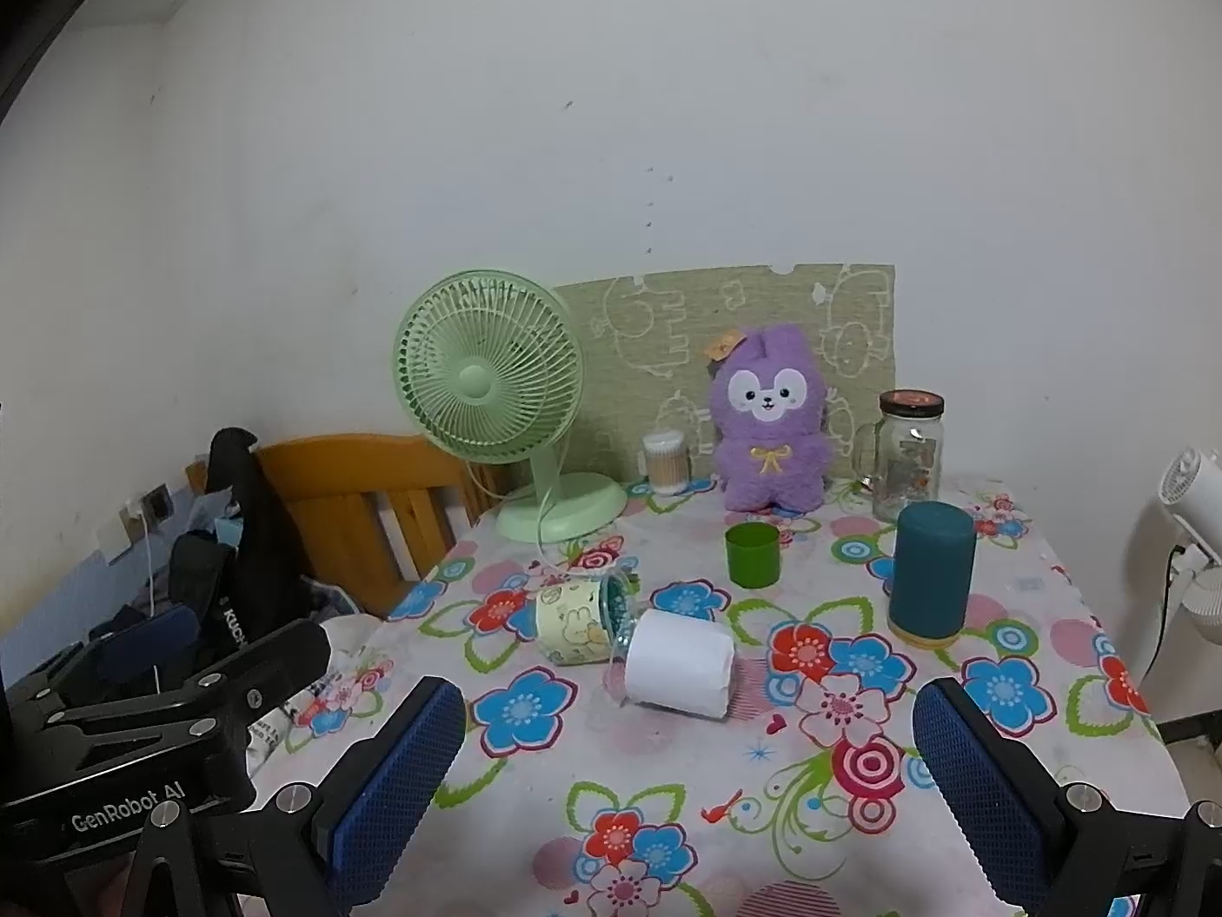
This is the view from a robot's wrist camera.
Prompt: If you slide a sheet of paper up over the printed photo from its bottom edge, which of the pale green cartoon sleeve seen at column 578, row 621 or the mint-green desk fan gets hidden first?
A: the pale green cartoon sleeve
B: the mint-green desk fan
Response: A

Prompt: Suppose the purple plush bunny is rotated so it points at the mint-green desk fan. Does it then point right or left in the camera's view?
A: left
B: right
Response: A

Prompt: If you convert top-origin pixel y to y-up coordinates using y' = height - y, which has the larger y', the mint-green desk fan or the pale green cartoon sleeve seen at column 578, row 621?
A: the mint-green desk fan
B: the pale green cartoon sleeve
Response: A

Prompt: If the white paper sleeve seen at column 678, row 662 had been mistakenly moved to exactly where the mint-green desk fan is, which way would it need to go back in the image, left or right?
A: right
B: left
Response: A

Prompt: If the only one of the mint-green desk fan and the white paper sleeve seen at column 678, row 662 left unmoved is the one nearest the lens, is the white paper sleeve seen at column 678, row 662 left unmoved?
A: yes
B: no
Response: A

